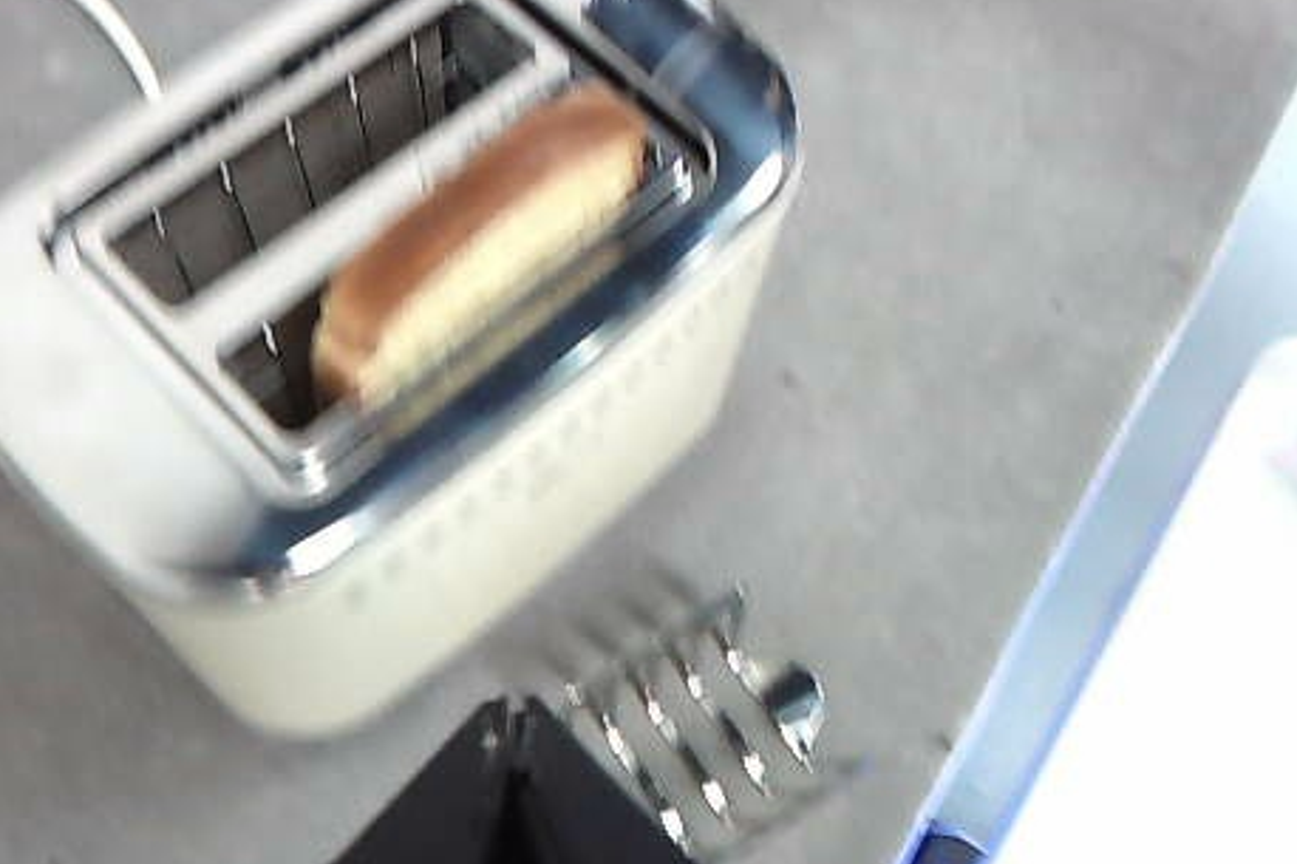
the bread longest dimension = 11 cm
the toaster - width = 25 cm
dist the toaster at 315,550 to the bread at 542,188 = 11 cm
